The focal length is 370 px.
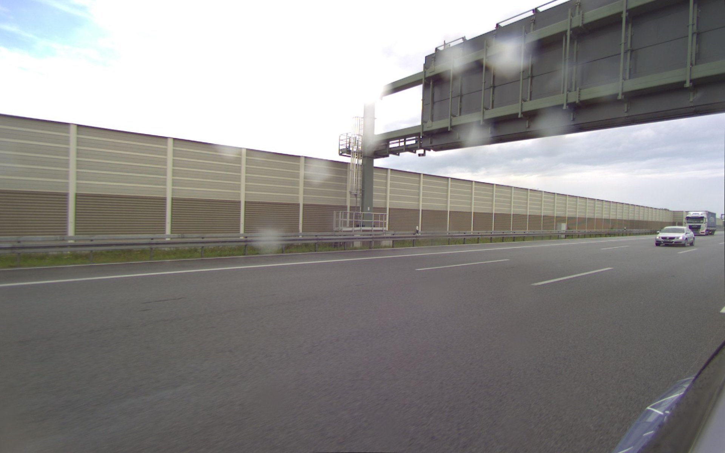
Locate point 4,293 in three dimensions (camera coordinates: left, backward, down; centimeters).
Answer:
(703, -746, 137)

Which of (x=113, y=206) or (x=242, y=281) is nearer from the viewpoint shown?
(x=242, y=281)

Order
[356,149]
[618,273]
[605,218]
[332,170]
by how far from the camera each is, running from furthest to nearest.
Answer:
[605,218] → [332,170] → [356,149] → [618,273]

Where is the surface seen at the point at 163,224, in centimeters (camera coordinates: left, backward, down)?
(1002, -1933, 11)

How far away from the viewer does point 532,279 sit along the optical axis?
9.86 meters

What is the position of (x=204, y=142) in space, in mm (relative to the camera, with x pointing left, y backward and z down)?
(8463, -20676, -4239)

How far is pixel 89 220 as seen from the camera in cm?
1733

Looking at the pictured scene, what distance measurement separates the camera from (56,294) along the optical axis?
7495 mm

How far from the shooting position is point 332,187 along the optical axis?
26330 mm

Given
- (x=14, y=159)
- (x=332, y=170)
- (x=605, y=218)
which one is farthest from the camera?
(x=605, y=218)

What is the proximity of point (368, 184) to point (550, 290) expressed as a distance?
1796 cm

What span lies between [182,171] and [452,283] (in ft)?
54.1

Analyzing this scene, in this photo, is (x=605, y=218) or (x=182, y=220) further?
(x=605, y=218)

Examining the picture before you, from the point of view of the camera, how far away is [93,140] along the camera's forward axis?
57.4 ft

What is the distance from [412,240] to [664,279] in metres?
20.1

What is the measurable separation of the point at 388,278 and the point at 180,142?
1527 centimetres

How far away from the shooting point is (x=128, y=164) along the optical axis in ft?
60.5

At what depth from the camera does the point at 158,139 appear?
19.2m

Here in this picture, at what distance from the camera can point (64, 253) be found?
52.1 ft

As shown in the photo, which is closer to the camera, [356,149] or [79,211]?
[79,211]

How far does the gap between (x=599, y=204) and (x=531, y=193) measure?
975 inches

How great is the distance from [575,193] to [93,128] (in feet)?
187

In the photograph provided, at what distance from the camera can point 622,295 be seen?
769 centimetres
